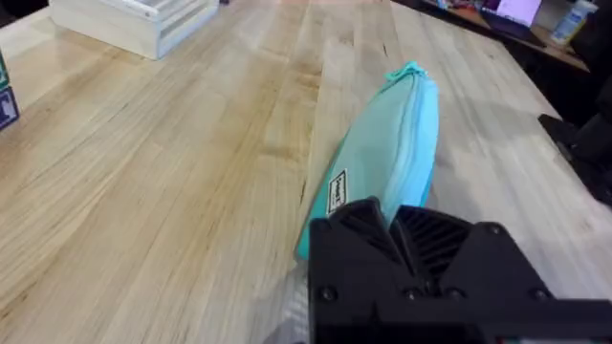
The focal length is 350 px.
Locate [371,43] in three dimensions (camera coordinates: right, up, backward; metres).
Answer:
(0.117, 0.227, -0.598)

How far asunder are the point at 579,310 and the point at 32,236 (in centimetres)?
26.3

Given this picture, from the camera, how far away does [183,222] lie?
24.5 cm

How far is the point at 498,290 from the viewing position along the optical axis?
10.2 centimetres

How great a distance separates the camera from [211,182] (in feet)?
0.91

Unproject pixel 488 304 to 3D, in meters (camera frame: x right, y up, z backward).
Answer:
(0.050, -0.035, -0.094)

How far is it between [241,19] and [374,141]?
1.255ft

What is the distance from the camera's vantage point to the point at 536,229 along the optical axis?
363 mm

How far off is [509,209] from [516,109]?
0.30m

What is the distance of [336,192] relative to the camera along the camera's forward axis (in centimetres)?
23.6

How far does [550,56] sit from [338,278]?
1818 millimetres

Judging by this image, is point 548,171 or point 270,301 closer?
point 270,301

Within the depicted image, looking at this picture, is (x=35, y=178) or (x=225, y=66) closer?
(x=35, y=178)

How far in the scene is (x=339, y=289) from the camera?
10.9 cm

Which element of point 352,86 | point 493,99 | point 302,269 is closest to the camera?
point 302,269

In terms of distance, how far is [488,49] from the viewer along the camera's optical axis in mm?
798

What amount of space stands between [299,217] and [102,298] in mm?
141

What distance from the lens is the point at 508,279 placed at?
10.6 cm

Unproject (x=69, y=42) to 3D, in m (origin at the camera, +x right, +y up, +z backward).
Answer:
(-0.237, 0.135, -0.352)

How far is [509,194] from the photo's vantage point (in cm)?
39.8

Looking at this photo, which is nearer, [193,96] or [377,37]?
[193,96]

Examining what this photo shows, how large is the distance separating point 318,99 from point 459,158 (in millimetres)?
182

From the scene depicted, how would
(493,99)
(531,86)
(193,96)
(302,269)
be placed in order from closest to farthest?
(302,269) → (193,96) → (493,99) → (531,86)
